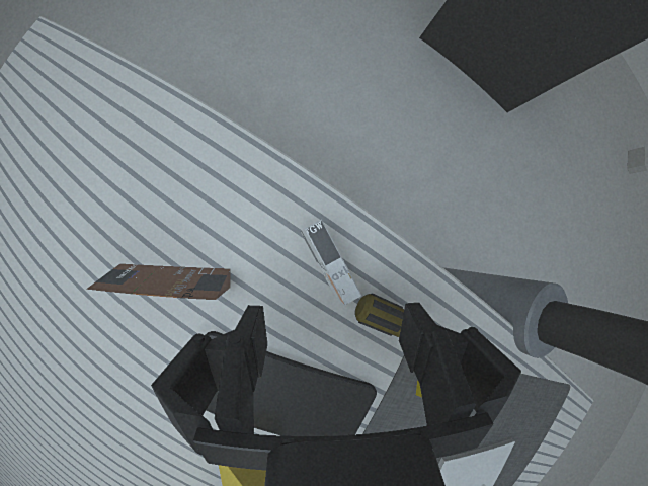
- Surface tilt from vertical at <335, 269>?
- 89 degrees.
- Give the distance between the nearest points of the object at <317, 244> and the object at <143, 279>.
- 6.4 centimetres.
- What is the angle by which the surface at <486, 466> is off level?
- 0 degrees.
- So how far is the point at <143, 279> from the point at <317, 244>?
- 13.3 centimetres.
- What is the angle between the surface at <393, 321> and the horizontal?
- 7 degrees.
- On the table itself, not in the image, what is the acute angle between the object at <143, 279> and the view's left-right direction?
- 1 degree.
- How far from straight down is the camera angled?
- 8 degrees.
